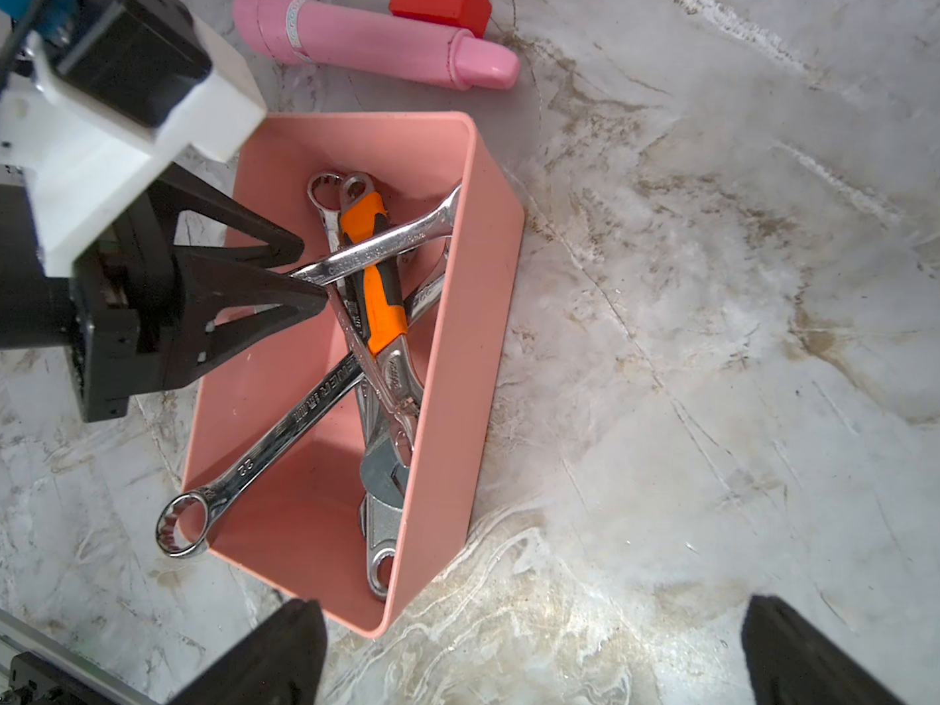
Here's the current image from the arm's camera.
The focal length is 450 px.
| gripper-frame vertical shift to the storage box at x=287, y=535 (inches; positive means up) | -4.6 |
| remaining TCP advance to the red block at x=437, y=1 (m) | 0.282 |
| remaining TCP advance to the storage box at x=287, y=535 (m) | 0.134 |
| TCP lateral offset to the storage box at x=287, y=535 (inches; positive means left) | 6.0 |
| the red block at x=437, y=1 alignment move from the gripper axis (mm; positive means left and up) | (65, 154) |
